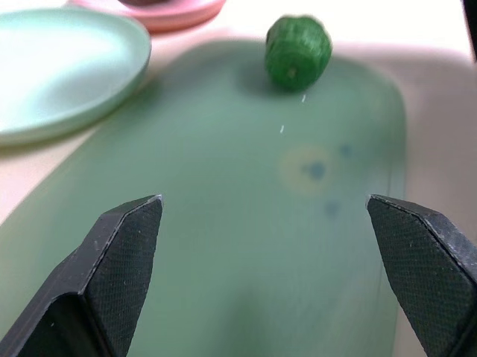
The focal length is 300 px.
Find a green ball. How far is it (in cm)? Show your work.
Location: (297, 52)
Endpoints: (298, 15), (298, 91)
Span in pixels = 91 − 15 = 76 px
True span ≈ 5.7 cm
Depth = focal length × true span ÷ span in pixels = 300 × 5.7 ÷ 76 = 22.5 cm
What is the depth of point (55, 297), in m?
0.055
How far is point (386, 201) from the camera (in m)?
0.089
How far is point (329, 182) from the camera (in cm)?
18.9
